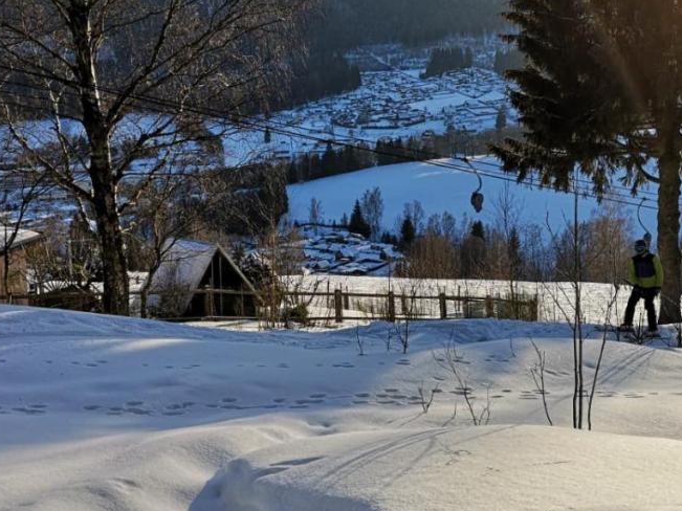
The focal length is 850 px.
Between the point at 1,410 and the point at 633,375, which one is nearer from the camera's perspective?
the point at 1,410

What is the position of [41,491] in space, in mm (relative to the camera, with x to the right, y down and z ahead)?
(-1294, 1015, 3650)

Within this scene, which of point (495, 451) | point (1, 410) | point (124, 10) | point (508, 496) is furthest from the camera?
point (124, 10)

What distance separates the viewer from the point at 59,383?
20.9 feet

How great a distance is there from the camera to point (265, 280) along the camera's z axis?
21.8m

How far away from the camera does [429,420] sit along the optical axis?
5359mm

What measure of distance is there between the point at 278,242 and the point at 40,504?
2401cm

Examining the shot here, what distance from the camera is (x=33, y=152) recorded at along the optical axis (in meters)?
12.8

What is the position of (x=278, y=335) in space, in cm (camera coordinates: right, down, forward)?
(-79, 98, 1055)

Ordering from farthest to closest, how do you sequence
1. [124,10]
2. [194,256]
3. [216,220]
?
[194,256] → [216,220] → [124,10]

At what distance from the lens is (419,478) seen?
3346 mm

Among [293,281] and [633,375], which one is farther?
[293,281]

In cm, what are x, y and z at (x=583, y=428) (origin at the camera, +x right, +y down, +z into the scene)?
(137, 98, 499)

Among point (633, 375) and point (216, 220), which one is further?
point (216, 220)

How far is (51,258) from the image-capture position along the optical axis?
22.4 meters

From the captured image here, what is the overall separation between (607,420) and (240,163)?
406 inches

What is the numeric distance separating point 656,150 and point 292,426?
42.0ft

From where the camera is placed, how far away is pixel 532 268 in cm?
3595

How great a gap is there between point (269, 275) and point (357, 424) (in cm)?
1563

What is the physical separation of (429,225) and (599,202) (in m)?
56.1

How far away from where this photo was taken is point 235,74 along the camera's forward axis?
13.2 metres

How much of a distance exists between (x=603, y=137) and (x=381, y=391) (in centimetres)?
1078

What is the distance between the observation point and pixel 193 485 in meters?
3.86
